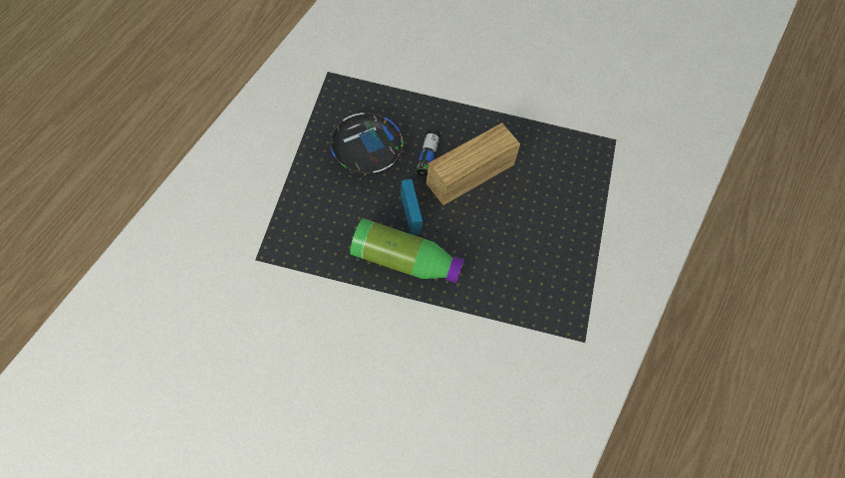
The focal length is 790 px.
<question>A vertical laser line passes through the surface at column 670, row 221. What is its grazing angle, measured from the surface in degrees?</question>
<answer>approximately 90 deg</answer>
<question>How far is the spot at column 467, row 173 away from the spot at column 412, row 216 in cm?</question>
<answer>approximately 9 cm</answer>
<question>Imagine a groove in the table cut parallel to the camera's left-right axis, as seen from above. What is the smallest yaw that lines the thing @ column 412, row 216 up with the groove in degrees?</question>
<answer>approximately 77 deg</answer>
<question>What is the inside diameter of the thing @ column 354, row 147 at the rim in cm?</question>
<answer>approximately 9 cm</answer>
